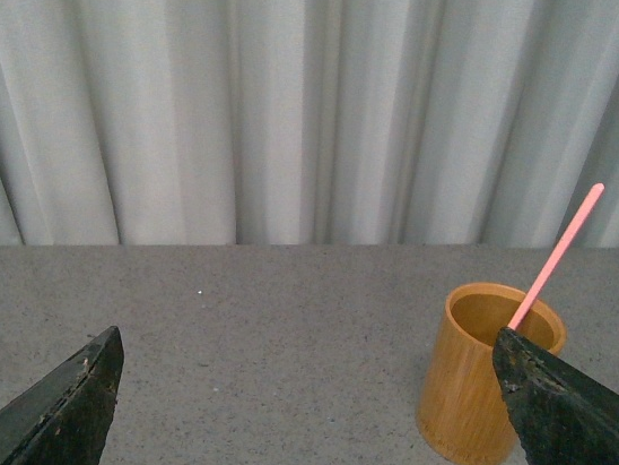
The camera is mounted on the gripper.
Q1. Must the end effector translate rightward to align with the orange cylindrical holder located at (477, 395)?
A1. Yep.

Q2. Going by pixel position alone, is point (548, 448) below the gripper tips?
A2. Yep.

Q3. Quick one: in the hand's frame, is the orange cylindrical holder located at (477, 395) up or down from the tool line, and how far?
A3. Down 192 millimetres.

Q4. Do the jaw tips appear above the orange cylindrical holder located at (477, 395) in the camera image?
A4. Yep.

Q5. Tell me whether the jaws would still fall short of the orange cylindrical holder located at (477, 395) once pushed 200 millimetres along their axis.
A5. Nope.

